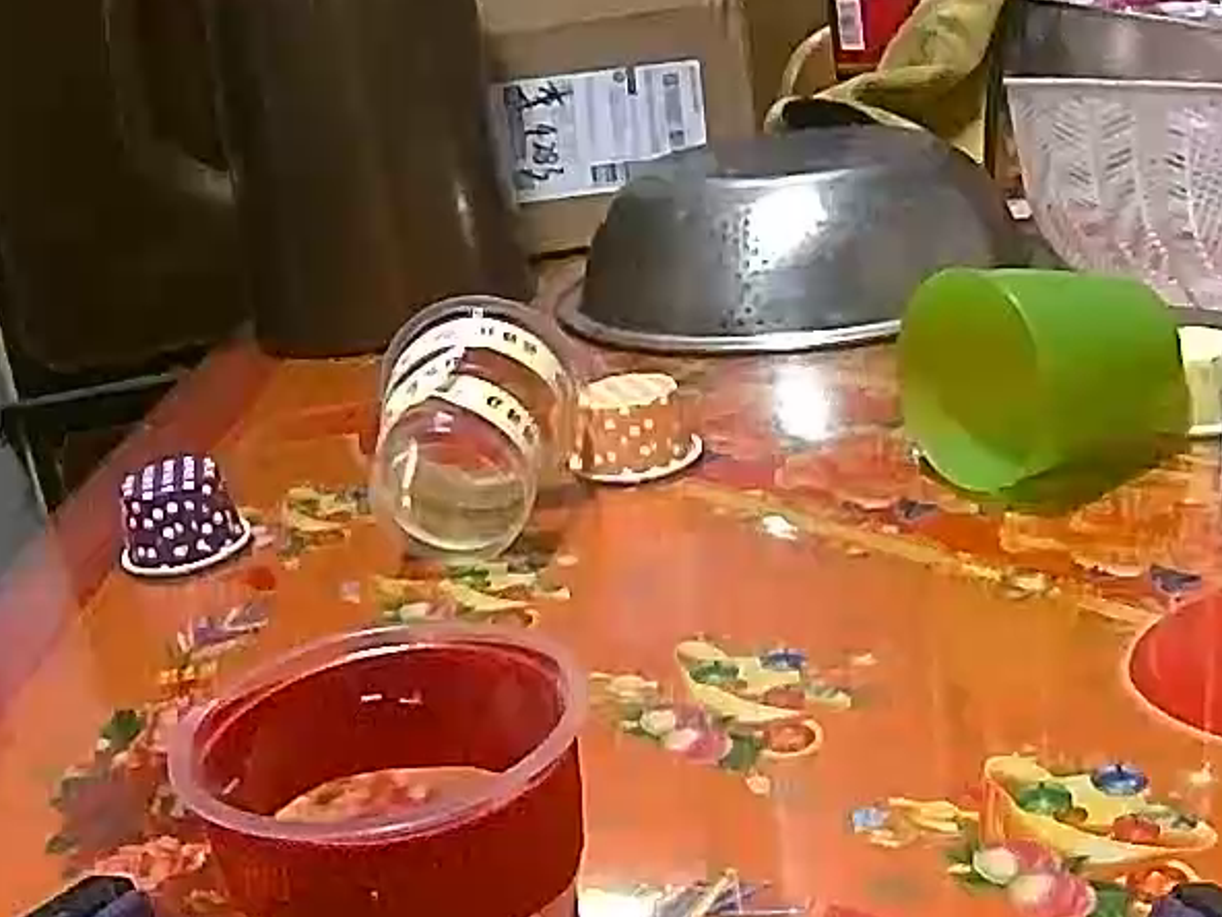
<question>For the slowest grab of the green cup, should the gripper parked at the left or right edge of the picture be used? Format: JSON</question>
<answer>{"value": "left"}</answer>
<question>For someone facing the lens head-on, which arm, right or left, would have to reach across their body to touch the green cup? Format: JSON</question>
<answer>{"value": "right"}</answer>
